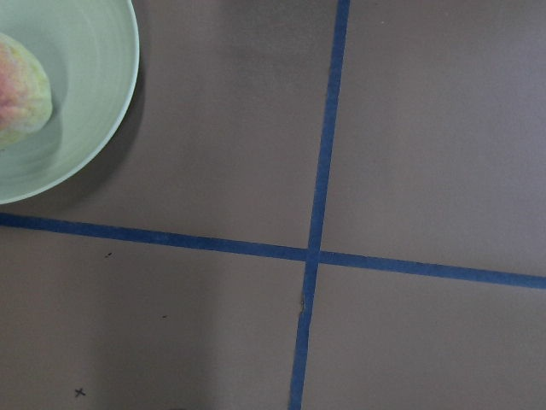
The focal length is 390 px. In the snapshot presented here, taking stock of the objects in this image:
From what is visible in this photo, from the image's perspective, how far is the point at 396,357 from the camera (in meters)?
0.32

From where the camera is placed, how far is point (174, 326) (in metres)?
0.31

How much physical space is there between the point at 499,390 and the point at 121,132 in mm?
370

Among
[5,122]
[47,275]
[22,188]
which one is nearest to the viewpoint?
[5,122]

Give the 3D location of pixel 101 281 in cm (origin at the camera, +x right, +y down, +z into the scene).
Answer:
(-13.4, 6.1, 30.8)

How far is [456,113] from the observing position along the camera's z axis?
328mm

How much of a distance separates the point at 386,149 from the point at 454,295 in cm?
13.2

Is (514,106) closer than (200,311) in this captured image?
No

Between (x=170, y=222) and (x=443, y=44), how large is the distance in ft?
0.88

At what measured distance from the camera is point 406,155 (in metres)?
0.33

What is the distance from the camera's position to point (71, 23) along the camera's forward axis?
0.31 m

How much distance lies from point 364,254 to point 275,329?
9.3 cm

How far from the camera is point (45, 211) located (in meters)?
0.31

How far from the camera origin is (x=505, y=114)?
33.0 cm

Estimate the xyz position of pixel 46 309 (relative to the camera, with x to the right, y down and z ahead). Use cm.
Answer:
(-17.6, 8.2, 30.5)

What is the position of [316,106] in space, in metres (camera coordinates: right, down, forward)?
(0.034, -0.079, 0.322)

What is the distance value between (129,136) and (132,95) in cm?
3.3

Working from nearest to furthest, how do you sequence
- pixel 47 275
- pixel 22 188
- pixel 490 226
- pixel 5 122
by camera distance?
pixel 5 122, pixel 22 188, pixel 47 275, pixel 490 226

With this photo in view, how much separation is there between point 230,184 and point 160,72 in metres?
0.11

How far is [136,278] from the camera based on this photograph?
0.31 m

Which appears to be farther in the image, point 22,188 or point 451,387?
point 451,387

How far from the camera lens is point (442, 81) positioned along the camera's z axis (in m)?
0.33

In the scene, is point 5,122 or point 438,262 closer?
point 5,122
